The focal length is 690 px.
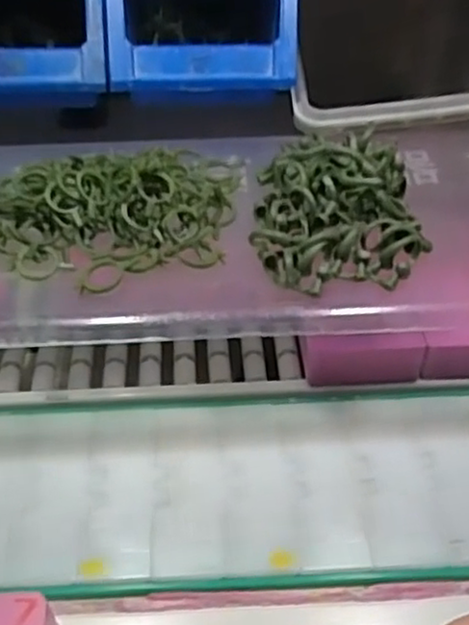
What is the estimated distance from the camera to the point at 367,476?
15.26 inches

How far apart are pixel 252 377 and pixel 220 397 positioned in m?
0.032

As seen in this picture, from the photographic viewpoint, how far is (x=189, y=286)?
0.366 meters

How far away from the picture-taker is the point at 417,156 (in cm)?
45.4

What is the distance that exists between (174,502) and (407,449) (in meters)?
0.139

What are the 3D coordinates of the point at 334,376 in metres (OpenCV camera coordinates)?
(0.063, 0.041, 0.438)

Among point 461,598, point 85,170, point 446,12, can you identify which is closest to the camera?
point 461,598

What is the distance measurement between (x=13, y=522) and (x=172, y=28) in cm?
35.9

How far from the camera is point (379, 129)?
458 mm

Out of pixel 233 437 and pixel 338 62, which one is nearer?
pixel 233 437

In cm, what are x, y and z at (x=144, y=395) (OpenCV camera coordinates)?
(-5.7, 5.4, 44.0)

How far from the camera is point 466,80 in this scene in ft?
1.879

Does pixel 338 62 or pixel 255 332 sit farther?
pixel 338 62

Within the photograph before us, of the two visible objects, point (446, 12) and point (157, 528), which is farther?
point (446, 12)

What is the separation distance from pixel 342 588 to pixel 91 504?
0.142 meters

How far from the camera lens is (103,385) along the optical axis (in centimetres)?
45.0

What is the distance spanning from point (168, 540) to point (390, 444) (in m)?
0.141

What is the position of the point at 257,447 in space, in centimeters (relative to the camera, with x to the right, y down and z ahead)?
(1.4, 8.0, 40.4)

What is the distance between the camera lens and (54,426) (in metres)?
0.415

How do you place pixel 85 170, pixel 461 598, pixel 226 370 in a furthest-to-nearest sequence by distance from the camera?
1. pixel 226 370
2. pixel 85 170
3. pixel 461 598

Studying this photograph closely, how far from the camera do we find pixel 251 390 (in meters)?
0.442

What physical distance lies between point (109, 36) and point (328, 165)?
172mm

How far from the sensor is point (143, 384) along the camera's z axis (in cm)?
45.2
